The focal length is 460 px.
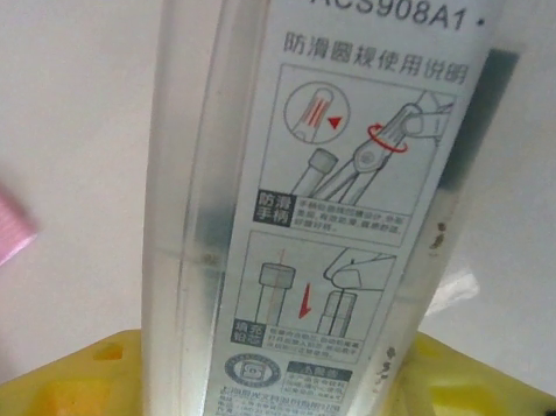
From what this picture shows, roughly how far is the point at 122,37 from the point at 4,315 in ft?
0.44

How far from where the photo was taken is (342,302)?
6.5 cm

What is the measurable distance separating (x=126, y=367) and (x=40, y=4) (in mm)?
99

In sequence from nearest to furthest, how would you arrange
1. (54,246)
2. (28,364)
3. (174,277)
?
(174,277) < (54,246) < (28,364)

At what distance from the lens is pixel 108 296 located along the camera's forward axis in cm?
16.0

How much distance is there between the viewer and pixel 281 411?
0.07m

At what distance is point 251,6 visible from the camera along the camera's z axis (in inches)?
2.03

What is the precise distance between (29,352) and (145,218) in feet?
0.33

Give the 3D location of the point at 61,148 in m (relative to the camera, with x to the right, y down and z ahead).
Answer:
(-0.066, -0.018, 0.136)

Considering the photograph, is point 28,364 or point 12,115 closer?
point 12,115

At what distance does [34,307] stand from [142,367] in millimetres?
124

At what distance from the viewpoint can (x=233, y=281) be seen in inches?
2.56

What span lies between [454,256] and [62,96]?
4.55 inches

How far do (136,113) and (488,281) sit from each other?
102 millimetres

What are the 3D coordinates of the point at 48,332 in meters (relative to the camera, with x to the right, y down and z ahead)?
(-0.092, 0.050, 0.179)

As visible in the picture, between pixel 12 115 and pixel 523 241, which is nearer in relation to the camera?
pixel 523 241

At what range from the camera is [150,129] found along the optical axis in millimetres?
121

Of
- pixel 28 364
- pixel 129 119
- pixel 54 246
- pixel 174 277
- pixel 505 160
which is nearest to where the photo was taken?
pixel 174 277

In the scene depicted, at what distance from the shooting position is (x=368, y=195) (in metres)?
0.06

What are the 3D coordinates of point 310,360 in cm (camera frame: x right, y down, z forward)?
(0.5, 2.3, 6.9)

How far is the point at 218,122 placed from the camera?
5.8cm

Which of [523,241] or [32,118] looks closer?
[523,241]

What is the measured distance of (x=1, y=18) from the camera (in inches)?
4.78
